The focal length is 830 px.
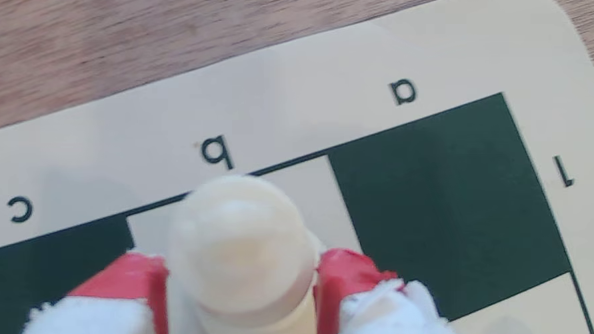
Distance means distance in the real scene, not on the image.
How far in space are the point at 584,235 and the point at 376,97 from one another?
4.9 cm

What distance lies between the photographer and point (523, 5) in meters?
0.161

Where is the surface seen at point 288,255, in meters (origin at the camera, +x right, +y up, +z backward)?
(-0.001, -0.012, -0.115)

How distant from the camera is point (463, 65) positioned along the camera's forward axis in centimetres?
15.6

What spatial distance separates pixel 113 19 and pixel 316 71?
0.041 metres

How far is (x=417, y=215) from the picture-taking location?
0.148m

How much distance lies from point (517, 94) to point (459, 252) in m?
0.034

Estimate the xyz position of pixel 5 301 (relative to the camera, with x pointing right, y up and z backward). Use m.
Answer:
(-0.052, -0.025, -0.139)

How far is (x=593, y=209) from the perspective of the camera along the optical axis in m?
0.150

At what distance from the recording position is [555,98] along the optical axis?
15.6 centimetres

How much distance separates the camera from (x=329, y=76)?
0.506 ft

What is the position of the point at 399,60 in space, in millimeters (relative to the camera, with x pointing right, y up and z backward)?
(20, 20, -156)

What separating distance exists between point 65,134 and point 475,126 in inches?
3.03

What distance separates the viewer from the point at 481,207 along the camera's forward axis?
149 mm

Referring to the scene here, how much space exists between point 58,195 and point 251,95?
0.132 feet

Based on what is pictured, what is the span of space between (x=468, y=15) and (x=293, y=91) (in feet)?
0.129

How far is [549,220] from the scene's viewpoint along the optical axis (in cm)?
14.9

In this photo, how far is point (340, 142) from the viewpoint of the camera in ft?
0.495
